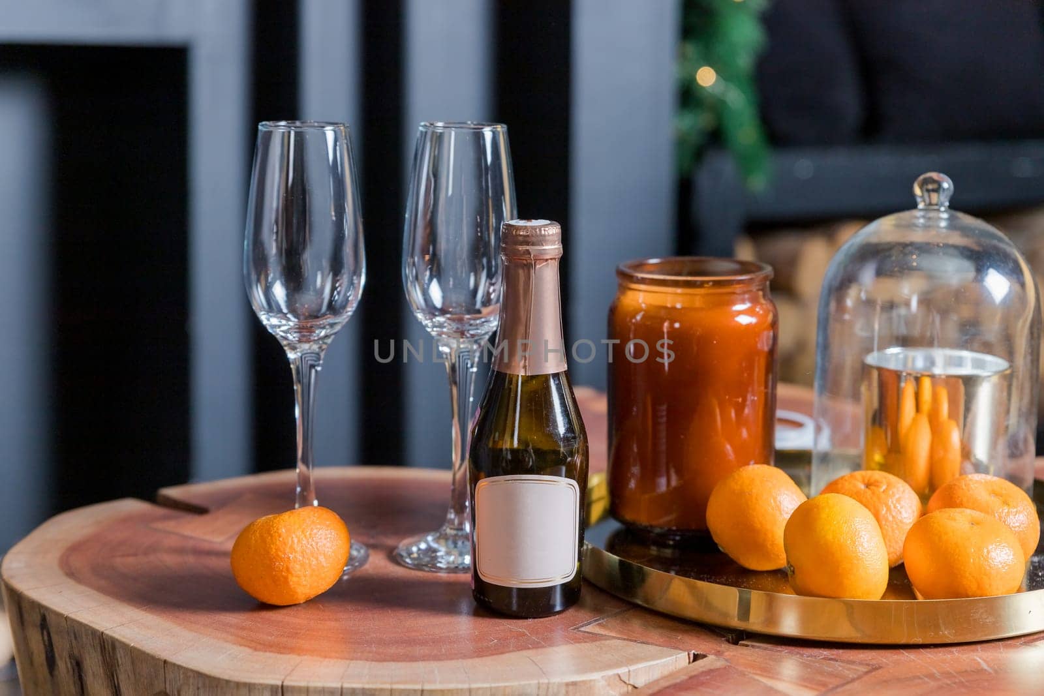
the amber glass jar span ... 15.2 centimetres
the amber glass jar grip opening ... 8.9 centimetres
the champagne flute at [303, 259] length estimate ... 24.1 centimetres
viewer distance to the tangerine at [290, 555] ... 88.3 centimetres
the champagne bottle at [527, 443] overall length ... 19.7 centimetres
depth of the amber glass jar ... 92.5 centimetres
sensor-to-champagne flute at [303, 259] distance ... 92.3 centimetres
